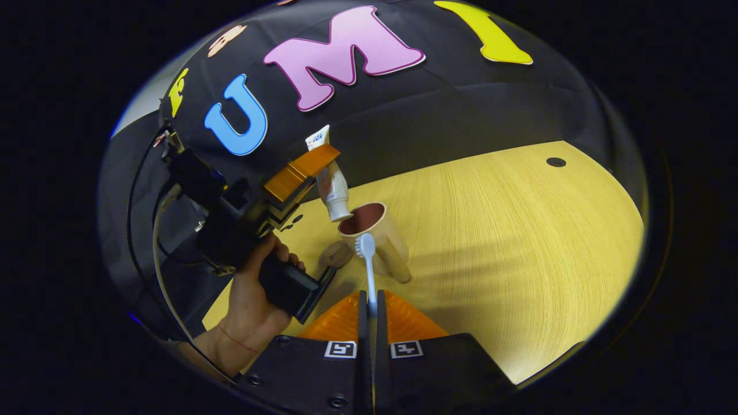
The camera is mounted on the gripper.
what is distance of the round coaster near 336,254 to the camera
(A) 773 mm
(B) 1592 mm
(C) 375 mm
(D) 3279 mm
C
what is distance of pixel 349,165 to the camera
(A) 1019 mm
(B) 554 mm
B
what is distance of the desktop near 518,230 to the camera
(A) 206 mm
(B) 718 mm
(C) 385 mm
A
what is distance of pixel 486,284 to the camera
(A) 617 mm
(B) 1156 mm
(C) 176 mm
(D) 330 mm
C
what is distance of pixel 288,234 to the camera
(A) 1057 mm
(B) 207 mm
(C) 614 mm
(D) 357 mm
C
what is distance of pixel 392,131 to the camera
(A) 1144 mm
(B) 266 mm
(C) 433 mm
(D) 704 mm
C
